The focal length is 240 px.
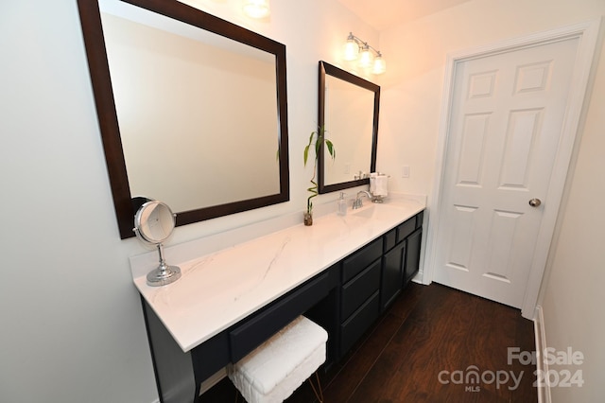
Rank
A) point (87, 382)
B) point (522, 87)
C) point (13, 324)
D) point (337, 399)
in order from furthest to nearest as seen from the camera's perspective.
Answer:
point (522, 87) → point (337, 399) → point (87, 382) → point (13, 324)

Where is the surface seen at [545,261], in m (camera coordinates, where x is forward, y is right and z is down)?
(1.84, 1.89, 0.47)

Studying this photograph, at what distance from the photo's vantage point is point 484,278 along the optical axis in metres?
2.18

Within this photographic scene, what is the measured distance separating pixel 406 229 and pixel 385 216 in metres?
0.20

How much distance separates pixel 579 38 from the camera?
1573 millimetres

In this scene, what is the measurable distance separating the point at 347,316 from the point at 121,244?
1.24 m

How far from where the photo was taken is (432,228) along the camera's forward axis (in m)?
2.33

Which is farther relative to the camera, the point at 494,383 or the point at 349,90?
the point at 349,90

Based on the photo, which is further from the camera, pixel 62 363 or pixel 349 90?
pixel 349 90

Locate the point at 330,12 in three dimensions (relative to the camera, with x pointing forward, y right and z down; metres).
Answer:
(1.79, 0.21, -1.42)

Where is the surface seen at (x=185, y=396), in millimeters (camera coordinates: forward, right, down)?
(896, -442, 738)

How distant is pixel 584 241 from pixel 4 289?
2.51 m

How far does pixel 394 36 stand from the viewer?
7.40ft

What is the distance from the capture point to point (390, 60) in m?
2.31

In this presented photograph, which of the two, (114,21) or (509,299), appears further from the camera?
(509,299)

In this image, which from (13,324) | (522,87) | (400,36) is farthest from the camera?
(400,36)

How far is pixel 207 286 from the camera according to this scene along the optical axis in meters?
1.01

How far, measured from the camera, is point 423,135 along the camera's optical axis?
2236 mm

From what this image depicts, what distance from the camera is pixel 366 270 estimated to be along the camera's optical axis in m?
1.54

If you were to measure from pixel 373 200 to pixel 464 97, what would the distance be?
1.18 meters

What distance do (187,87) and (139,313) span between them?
1.11 m

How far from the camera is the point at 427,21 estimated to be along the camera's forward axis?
6.81 feet

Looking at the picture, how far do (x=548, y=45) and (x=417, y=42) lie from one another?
2.99ft
